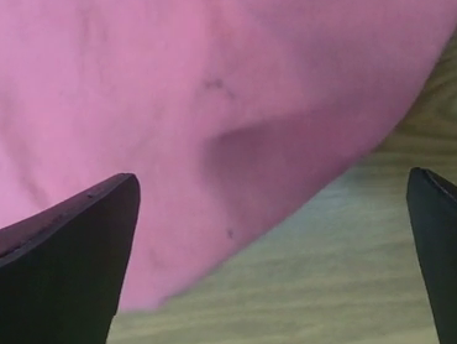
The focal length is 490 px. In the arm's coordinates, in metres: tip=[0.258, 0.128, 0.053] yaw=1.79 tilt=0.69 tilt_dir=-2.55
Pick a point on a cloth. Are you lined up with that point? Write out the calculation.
Cloth: at (208, 9)
Spot straight below the gripper: (299, 154)
Offset right in the picture ≈ -0.032 m
Offset up in the picture ≈ 0.051 m
Picture right, in the arm's axes = (cos(yaw), sin(yaw)) = (cos(1.79), sin(1.79)) = (-0.217, 0.976)
Picture up, in the arm's axes = (-sin(yaw), cos(yaw)) = (-0.976, -0.217)
Move = offset right × picture right + offset up × picture up = -0.032 × (-0.217, 0.976) + 0.051 × (-0.976, -0.217) = (-0.043, -0.042) m
New position = tip + move = (0.258, 0.128) + (-0.043, -0.042) = (0.215, 0.086) m
Length of the move = √((-0.043)² + (-0.042)²) = 0.060 m
Lined up (within 0.02 m)? 0.060 ≥ 0.02, so no
